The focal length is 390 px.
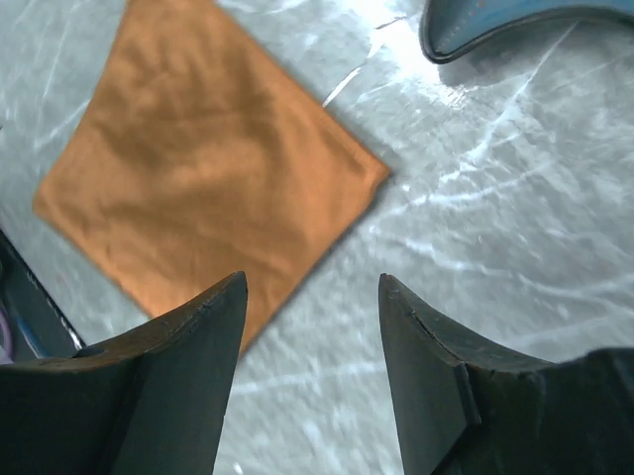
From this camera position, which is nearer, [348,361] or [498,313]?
[498,313]

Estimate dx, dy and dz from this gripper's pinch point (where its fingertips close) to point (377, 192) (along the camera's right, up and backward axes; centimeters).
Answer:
(4.1, 4.7, -11.3)

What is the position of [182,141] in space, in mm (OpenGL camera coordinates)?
(-114, 76, -311)

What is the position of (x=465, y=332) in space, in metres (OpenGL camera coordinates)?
(0.032, -0.022, -0.089)

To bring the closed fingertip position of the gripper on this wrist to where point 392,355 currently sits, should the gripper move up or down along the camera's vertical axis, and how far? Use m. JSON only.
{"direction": "down", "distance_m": 0.018}

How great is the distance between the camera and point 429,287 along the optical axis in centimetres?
26.2

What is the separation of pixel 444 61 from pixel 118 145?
279mm

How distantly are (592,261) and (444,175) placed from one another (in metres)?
0.098

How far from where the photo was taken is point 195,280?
0.333 m

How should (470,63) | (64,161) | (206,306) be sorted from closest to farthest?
(206,306)
(470,63)
(64,161)

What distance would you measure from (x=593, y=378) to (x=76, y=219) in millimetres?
416

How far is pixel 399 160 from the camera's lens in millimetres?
253

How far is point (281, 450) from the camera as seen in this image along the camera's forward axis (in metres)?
0.340

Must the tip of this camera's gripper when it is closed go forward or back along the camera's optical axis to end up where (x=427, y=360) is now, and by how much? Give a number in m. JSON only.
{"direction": "back", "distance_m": 0.072}

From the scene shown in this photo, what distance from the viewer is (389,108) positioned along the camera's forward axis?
24.8cm

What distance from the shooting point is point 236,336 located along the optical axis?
0.134m

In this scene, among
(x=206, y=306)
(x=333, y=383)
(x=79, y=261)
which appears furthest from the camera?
(x=79, y=261)

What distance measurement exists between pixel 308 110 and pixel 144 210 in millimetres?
174

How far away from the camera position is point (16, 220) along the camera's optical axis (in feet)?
1.368

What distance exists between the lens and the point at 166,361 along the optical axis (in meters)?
0.077

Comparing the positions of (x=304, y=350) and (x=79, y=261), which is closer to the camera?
(x=304, y=350)

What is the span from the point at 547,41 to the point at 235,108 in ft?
0.665

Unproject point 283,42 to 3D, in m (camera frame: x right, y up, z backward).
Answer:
(-0.028, 0.133, -0.265)

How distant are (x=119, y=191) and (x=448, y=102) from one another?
28.4cm

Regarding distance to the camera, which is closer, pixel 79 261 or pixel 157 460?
pixel 157 460

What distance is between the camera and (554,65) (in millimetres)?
211

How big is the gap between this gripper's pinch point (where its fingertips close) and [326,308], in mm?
150
